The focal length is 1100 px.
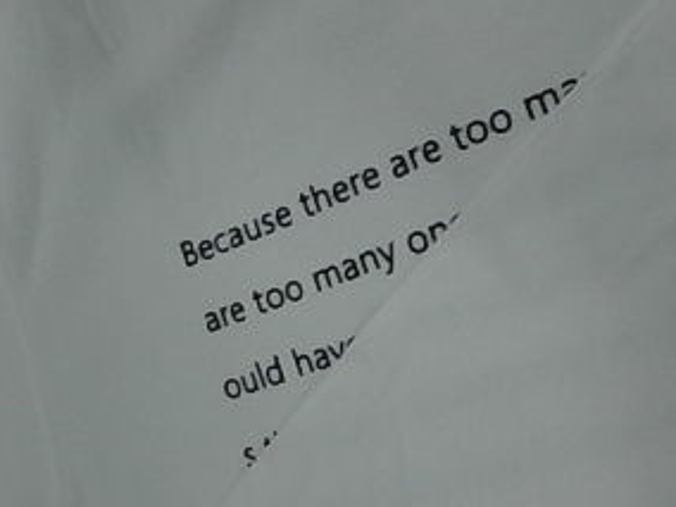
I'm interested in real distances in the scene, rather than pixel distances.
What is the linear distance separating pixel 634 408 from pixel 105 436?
0.19 metres

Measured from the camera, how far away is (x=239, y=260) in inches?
14.10

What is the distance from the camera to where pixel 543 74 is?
30.0 centimetres

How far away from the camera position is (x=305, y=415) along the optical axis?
1.159 feet

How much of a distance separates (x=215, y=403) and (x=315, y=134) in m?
0.10

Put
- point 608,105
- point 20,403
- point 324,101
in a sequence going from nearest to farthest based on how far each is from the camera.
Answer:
point 608,105 → point 324,101 → point 20,403

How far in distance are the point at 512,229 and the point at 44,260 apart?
17.9cm

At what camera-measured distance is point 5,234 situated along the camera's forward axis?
1.335ft

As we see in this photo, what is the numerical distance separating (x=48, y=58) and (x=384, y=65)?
133mm

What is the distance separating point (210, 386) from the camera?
0.37m

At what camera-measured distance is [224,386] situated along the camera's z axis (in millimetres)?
368

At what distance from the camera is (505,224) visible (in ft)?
1.02

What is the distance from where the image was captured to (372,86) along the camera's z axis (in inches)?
12.81

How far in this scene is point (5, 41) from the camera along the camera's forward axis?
394 mm

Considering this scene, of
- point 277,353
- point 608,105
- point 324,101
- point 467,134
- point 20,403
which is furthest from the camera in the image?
point 20,403

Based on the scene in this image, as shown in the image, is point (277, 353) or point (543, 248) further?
point (277, 353)

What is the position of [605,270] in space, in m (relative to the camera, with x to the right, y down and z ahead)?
(0.072, 0.004, 0.299)

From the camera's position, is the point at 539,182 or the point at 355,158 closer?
the point at 539,182

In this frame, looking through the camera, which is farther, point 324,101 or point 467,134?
point 324,101

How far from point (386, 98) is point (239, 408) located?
0.379 feet

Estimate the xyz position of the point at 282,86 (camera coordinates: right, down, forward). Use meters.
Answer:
(-0.017, -0.052, 0.340)

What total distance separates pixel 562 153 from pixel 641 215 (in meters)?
0.03

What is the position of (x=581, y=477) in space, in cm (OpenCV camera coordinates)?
(6.7, 6.1, 31.2)
